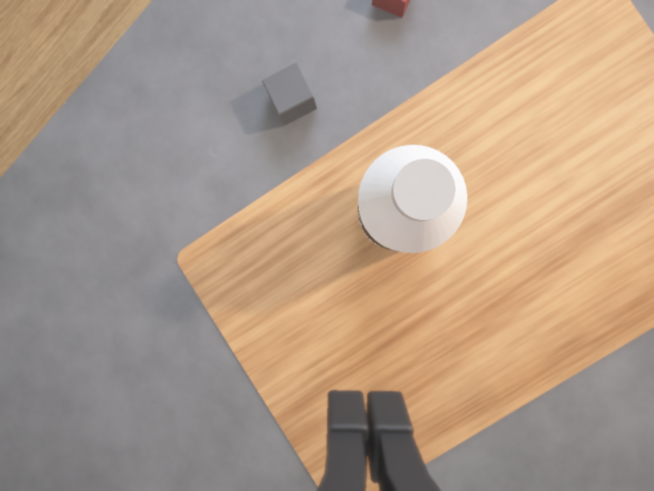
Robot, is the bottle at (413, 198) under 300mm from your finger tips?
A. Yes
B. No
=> A.
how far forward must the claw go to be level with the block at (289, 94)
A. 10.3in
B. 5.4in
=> A.
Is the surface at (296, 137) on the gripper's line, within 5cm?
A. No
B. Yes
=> A.
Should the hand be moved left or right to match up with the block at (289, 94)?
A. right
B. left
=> B.
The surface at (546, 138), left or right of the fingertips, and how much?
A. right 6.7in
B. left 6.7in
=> A.
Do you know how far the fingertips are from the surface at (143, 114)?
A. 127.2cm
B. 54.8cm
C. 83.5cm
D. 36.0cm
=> D.
